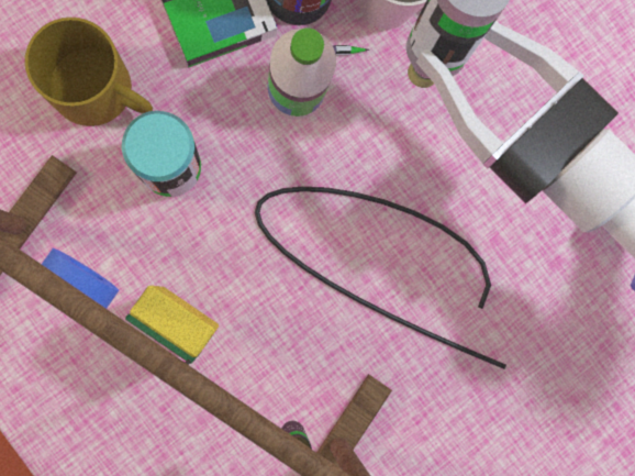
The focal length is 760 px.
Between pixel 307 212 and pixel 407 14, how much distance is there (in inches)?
9.16

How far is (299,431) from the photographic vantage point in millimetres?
598

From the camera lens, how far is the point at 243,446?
805 millimetres

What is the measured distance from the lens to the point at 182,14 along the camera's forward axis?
80.4cm

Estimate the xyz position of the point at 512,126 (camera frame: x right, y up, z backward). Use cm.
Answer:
(22.0, 12.5, -85.8)

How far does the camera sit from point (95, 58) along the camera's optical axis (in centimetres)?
81.5

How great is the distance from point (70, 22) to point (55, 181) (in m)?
0.164

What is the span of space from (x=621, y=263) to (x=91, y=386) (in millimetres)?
596

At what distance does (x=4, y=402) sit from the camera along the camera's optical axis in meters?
0.785

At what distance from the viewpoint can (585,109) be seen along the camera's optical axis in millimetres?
634

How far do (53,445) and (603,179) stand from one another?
23.33 inches

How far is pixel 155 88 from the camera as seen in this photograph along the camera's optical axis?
82.3 centimetres

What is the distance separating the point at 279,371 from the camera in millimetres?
814

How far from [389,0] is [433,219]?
240mm

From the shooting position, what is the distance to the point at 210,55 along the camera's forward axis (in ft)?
2.673

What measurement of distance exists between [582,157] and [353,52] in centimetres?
32.3

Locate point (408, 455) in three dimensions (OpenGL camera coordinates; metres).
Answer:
(0.098, -0.234, -0.820)

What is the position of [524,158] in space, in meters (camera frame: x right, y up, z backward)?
(0.167, 0.064, -0.614)
